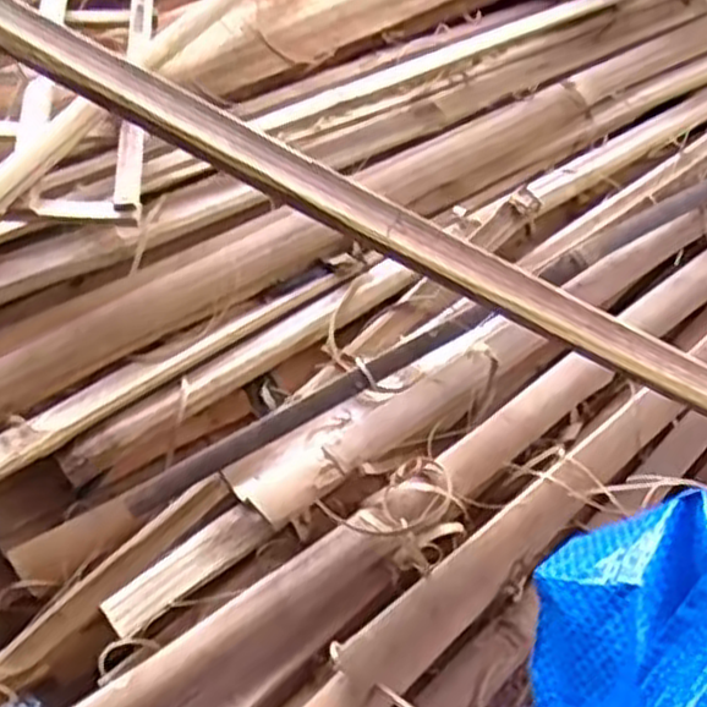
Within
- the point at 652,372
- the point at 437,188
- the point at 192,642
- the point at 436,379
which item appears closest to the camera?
the point at 652,372

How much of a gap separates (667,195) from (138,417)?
41.2cm

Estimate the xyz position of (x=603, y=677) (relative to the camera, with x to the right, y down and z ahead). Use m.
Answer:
(0.093, 0.120, 0.335)

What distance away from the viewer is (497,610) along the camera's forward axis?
0.573 metres

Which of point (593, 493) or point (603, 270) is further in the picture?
point (603, 270)

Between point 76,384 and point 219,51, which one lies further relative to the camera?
point 219,51

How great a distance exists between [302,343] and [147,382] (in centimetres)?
10.4

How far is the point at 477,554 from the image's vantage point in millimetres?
559

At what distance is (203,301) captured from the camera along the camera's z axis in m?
0.640

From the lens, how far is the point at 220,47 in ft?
2.369

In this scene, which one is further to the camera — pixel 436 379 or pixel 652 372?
pixel 436 379

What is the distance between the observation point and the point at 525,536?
0.562 m

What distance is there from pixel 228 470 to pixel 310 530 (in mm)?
66

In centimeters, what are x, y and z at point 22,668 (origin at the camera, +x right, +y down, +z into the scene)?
(-19.2, 18.3, 55.4)

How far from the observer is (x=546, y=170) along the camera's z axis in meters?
0.699

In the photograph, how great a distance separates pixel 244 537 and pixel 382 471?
0.094m

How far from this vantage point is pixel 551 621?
364mm

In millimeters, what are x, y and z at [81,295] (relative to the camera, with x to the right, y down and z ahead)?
(-184, -40, 640)

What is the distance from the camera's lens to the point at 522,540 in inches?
22.10

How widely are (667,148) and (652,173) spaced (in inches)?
1.54

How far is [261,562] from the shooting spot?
56.0cm

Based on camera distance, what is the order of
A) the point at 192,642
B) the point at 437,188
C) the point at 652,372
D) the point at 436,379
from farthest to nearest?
the point at 437,188 > the point at 436,379 > the point at 192,642 > the point at 652,372

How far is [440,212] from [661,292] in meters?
0.171
